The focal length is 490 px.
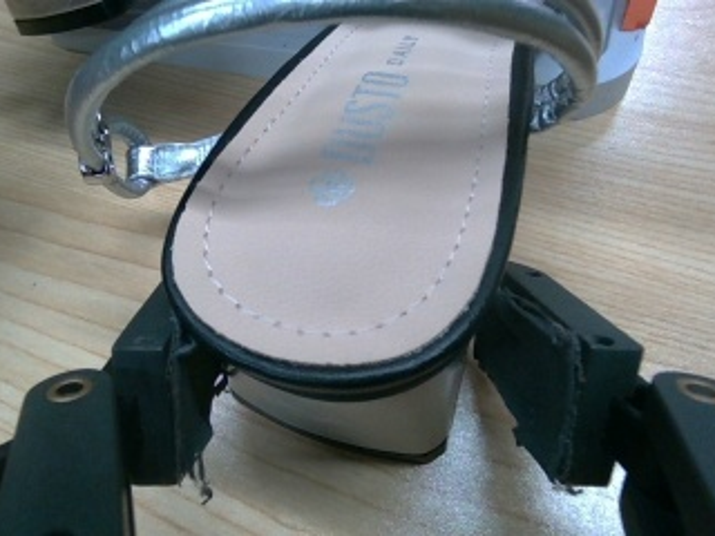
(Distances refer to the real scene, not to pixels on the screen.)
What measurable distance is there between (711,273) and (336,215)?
102mm

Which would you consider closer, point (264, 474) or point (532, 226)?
point (264, 474)

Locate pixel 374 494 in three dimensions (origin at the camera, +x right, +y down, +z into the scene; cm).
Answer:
(0.3, 4.7, 10.1)

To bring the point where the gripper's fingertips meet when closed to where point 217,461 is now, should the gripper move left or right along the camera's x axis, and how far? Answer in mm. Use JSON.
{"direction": "left", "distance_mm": 29}

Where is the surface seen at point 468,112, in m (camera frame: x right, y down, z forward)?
(0.018, -0.026, 0.082)

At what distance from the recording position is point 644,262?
0.126 meters

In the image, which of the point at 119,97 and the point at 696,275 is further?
the point at 119,97

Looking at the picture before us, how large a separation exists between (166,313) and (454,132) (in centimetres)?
5.4

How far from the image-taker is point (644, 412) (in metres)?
0.064

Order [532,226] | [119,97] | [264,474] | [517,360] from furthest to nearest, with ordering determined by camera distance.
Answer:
1. [119,97]
2. [532,226]
3. [264,474]
4. [517,360]

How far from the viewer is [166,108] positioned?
0.569 ft

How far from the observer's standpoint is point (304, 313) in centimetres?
6.2

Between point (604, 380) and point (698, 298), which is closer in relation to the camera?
point (604, 380)

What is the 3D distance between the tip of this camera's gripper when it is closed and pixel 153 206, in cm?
7.6

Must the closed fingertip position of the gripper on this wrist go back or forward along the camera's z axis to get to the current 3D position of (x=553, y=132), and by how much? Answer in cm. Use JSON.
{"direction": "forward", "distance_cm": 3.9}

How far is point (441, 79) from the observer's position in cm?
8.8

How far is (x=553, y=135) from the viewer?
0.151 m

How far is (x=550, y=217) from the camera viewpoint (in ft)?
0.445

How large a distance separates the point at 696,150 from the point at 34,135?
0.219m

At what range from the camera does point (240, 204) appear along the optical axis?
0.074m

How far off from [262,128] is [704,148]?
128 mm

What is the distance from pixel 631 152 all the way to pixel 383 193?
0.105 meters

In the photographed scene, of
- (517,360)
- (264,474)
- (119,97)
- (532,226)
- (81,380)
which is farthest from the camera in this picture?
(119,97)

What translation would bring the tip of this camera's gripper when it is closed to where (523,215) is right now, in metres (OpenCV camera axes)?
(0.047, -0.021, 0.024)

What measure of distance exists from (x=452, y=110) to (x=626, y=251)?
7.2 cm

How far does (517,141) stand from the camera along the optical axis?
0.079m

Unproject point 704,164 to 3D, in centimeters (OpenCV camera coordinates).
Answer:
(9.4, -2.8, 14.1)
